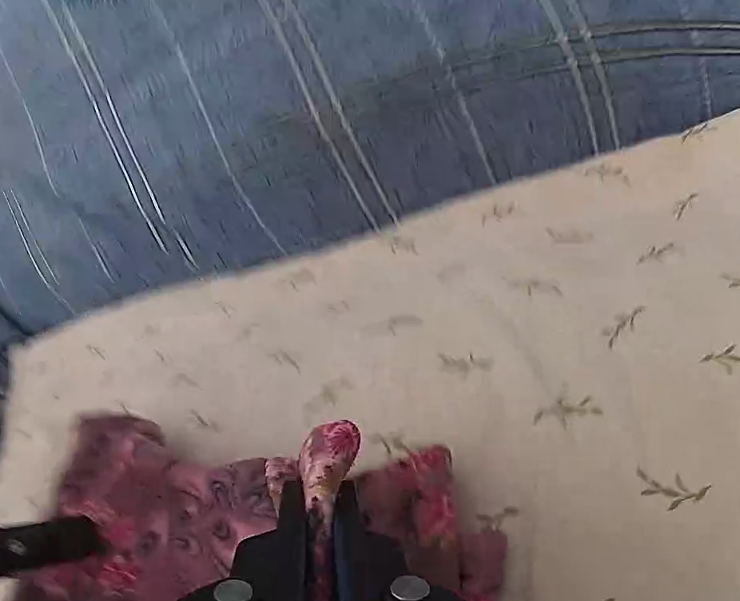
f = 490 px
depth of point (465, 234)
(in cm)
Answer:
About 26.9 cm
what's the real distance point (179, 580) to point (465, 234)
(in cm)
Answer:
About 21.9 cm
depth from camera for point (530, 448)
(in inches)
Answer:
About 6.3 in
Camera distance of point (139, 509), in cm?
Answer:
About 16.8 cm
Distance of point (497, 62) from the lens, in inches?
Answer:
About 9.5 in
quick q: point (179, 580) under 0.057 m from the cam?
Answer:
No
